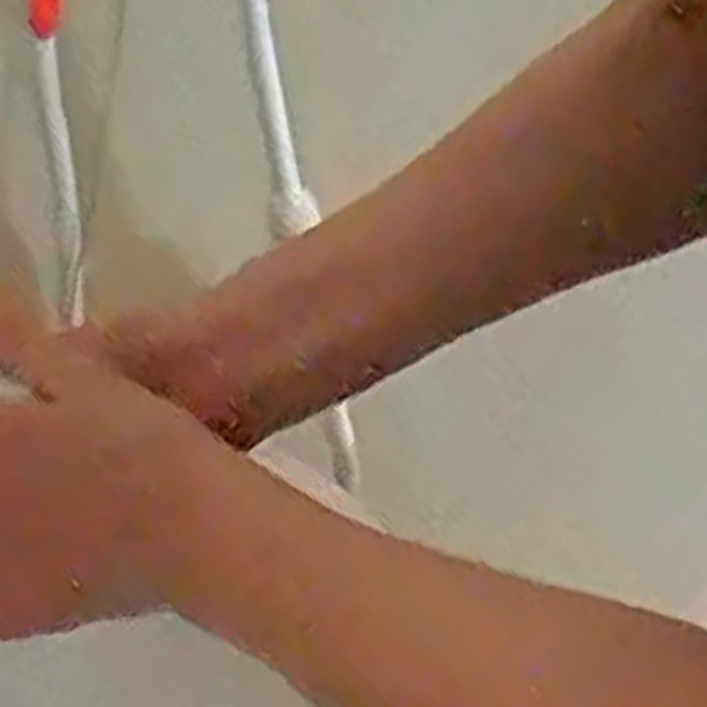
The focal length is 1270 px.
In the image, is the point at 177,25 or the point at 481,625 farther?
the point at 177,25

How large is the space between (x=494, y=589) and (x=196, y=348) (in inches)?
6.21

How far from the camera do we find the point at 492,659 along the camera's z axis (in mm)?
340

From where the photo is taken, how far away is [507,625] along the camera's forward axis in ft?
1.127

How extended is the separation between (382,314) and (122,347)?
96mm

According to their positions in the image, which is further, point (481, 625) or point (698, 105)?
point (698, 105)

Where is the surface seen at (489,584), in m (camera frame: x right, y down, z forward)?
(0.036, 0.063, 0.352)

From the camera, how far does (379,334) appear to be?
470 mm

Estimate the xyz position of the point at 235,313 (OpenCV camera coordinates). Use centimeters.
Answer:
(-4.3, -1.5, 46.0)

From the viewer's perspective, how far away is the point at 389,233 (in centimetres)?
46.2

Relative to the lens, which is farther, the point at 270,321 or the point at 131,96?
the point at 131,96

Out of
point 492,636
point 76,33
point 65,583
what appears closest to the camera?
point 492,636

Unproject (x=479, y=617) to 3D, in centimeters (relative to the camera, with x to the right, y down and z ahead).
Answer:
(3.3, 7.1, 34.9)

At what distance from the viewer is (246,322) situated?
46.1cm

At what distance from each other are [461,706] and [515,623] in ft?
0.084

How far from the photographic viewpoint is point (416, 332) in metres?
0.473

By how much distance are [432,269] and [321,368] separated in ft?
0.179

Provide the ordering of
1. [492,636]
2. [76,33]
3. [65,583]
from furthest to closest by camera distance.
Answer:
1. [76,33]
2. [65,583]
3. [492,636]

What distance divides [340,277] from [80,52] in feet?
1.080

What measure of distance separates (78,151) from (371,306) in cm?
36.1

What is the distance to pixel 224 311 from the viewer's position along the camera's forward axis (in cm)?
46.0

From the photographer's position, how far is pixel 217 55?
0.794 meters

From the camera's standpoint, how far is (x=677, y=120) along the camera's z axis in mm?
459
